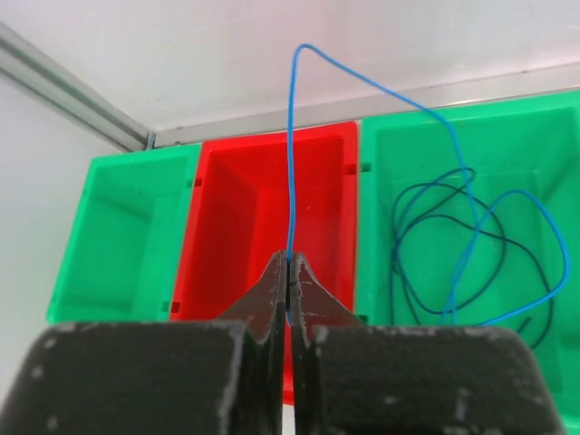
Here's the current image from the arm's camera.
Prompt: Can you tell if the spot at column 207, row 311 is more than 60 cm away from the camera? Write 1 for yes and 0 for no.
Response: 0

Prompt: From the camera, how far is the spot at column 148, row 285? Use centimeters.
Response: 34.1 cm

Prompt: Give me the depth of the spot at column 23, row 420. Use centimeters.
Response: 3.0 cm

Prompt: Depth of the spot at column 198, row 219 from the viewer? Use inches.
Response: 9.8 in

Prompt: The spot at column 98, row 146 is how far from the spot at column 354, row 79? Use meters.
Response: 0.297 m

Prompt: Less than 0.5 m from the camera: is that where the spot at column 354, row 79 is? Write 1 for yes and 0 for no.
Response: 1

